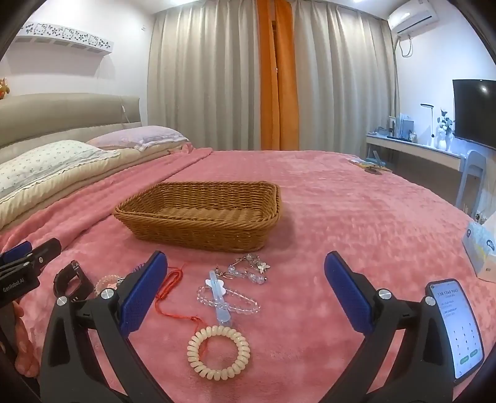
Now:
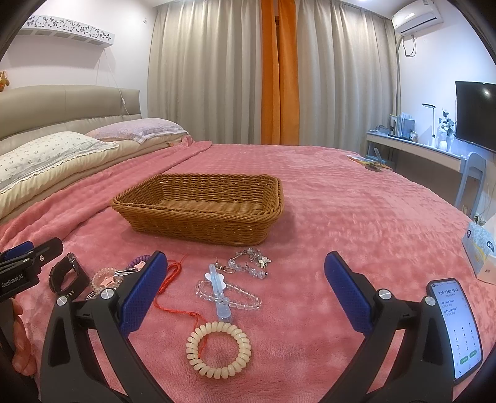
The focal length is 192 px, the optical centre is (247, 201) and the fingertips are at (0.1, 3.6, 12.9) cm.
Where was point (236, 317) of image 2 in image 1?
[235, 321]
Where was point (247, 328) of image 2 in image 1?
[247, 332]
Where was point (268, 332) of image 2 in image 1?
[267, 335]
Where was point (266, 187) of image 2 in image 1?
[265, 193]
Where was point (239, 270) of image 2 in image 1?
[238, 275]
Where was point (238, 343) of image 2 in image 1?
[238, 346]
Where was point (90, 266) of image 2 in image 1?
[93, 273]
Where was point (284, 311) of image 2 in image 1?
[283, 315]
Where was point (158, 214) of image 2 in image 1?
[159, 222]
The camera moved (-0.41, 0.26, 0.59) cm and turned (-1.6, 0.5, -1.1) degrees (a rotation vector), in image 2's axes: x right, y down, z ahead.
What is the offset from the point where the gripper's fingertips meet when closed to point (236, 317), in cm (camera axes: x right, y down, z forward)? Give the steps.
Same point in image 1: (235, 321)
Lens distortion: too large to triangulate
Estimated depth ≈ 15.8 cm
Right of the camera ≈ -1.1 cm
Down from the camera ≈ 11.0 cm
From the fingertips = (right, down, depth) − fingertips = (-1.1, 11.0, 15.8) − (0.1, 3.6, 12.9) = (-1.2, 7.4, 2.9) cm
Would the fingertips close on that exact spot? no
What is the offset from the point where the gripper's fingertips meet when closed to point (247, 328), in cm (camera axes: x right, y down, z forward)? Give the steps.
Same point in image 1: (247, 332)
Lens distortion: too large to triangulate
Estimated depth ≈ 14.6 cm
Right of the camera ≈ 0.0 cm
Down from the camera ≈ 11.5 cm
From the fingertips = (right, down, depth) − fingertips = (0.0, 11.5, 14.6) − (0.1, 3.6, 12.9) = (-0.1, 7.9, 1.7) cm
Would the fingertips close on that exact spot? no
